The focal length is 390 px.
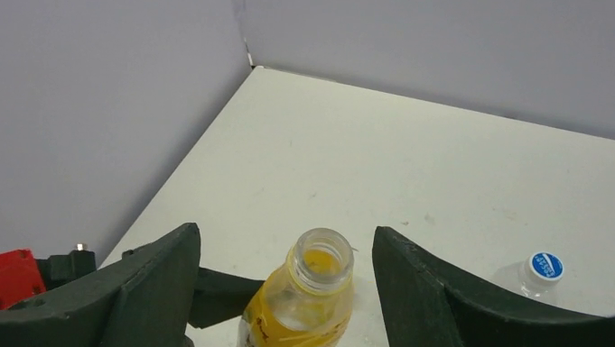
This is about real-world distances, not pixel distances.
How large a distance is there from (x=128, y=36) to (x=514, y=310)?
670mm

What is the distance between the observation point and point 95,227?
2.110 feet

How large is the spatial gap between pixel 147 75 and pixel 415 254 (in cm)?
65.8

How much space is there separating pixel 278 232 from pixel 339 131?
0.245 m

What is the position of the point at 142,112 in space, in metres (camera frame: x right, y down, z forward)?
(-0.289, -0.107, 0.674)

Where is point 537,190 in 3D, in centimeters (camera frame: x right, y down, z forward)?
(36.8, 2.8, 63.8)

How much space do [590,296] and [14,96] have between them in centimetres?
79.5

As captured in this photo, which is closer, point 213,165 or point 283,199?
point 283,199

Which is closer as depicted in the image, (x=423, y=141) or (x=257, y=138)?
(x=423, y=141)

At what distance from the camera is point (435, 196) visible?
0.658m

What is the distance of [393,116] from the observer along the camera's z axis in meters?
0.778

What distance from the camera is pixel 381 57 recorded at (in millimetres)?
768

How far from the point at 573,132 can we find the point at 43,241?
0.883 metres

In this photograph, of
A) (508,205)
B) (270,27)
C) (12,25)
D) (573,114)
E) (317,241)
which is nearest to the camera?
(317,241)

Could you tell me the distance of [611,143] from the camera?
0.670 meters

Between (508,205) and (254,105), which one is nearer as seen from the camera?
(508,205)

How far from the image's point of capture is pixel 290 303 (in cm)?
20.0

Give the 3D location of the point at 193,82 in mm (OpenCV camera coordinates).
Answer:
(-226, -181, 772)

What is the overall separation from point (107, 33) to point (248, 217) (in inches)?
14.30

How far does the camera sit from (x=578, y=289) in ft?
1.767

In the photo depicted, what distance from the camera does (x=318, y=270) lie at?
19.1cm

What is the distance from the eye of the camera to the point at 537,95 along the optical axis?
2.253 feet

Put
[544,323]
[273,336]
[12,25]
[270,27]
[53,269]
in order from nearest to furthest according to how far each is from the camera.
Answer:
[544,323], [53,269], [273,336], [12,25], [270,27]
